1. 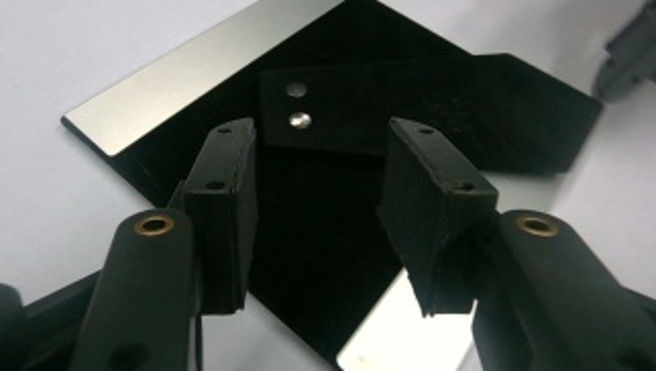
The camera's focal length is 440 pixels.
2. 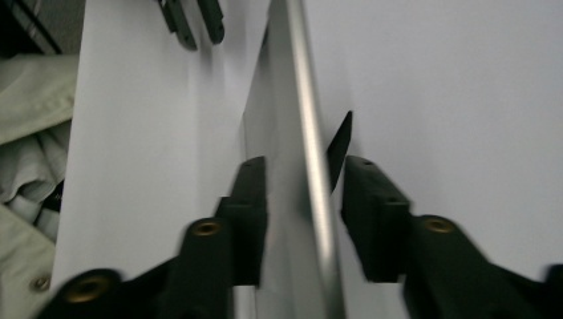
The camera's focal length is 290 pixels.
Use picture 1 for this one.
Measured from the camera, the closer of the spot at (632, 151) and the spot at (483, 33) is the spot at (632, 151).
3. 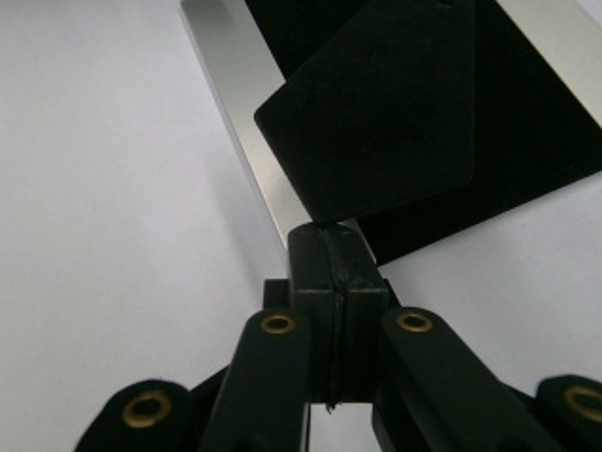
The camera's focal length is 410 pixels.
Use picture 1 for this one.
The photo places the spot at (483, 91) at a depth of 19.7 centimeters.
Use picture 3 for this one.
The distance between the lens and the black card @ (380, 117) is 9.5 centimeters.
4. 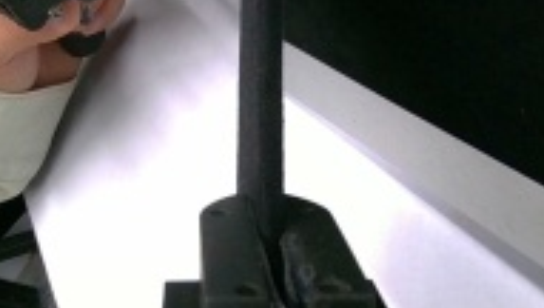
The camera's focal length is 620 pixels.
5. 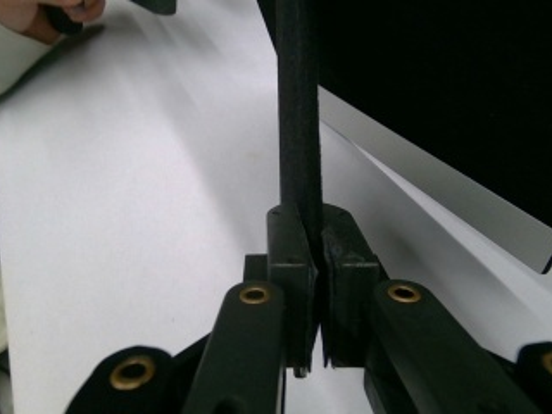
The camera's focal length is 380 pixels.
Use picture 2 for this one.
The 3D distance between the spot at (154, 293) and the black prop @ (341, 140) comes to 19.2 centimeters.
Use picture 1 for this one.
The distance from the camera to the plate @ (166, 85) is 18.4 centimeters.
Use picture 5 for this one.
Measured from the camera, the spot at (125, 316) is 19.0 centimeters away.
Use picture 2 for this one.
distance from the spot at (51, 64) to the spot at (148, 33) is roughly 16.7 centimeters
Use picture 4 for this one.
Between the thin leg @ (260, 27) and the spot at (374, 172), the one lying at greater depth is the spot at (374, 172).
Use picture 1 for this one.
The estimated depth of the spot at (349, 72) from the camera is 19.2 centimeters.
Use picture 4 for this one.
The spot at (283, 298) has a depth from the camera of 8.5 centimeters.
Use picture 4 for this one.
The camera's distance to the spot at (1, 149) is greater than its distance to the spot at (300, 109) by 6.6 centimeters.
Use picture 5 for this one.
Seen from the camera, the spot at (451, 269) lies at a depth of 16.0 centimeters.
